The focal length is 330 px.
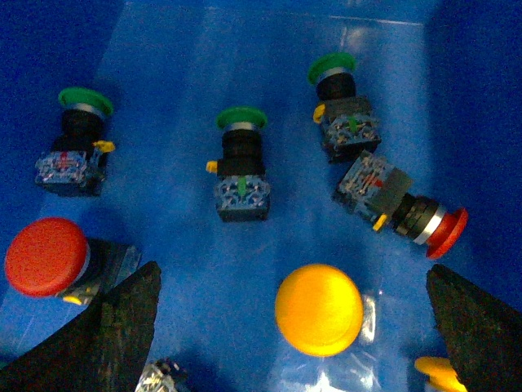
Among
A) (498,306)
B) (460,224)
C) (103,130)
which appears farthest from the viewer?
(103,130)

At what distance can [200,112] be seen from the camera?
267 mm

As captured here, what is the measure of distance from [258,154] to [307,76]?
0.10 m

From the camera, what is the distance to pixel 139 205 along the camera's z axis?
0.23 m

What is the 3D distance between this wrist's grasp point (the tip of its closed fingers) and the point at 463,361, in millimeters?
52

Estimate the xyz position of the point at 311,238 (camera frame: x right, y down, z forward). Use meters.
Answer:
(0.034, 0.026, 0.226)

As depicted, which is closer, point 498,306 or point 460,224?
point 498,306

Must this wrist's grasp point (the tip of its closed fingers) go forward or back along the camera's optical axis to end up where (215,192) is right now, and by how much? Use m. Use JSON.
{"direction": "forward", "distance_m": 0.105}

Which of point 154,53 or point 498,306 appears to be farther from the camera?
point 154,53

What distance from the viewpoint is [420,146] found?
0.821 feet

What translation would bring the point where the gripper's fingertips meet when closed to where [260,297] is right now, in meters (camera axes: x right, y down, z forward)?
(-0.010, 0.040, 0.107)

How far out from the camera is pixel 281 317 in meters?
0.15

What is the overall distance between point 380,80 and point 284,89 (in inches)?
3.24

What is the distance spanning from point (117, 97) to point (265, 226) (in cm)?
16.8

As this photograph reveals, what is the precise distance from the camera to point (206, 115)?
0.27 m

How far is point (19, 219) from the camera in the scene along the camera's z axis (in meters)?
0.21

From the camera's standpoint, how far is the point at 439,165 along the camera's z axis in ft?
0.79

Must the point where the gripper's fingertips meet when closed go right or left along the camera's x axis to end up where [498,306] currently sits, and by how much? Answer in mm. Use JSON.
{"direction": "right", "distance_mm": 50}

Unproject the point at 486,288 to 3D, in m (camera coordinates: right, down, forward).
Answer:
(0.133, 0.052, 0.191)

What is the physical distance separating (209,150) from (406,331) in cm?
18.5

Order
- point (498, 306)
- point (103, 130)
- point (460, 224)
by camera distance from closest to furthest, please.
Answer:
point (498, 306), point (460, 224), point (103, 130)

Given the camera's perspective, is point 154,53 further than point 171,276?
Yes

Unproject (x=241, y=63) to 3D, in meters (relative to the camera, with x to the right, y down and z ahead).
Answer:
(-0.019, -0.121, 0.285)

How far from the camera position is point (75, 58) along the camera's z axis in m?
0.25

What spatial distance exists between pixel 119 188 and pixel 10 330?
0.358ft

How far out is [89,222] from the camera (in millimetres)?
227

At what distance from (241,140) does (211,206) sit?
5.2 cm
